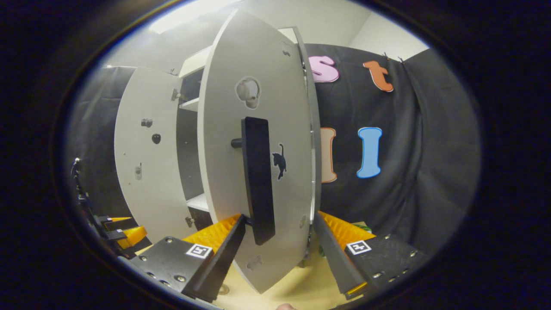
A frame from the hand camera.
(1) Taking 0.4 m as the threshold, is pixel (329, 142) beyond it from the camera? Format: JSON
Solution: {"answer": true}
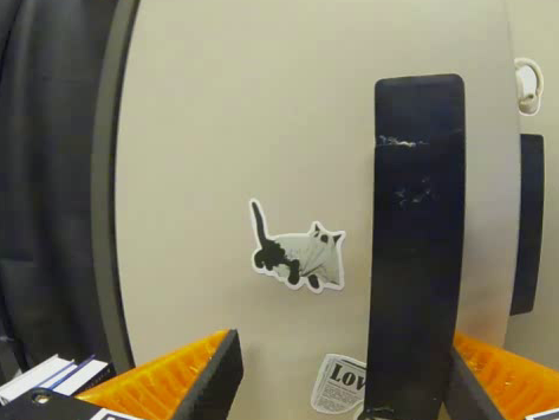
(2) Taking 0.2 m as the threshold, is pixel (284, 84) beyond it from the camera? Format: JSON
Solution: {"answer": false}
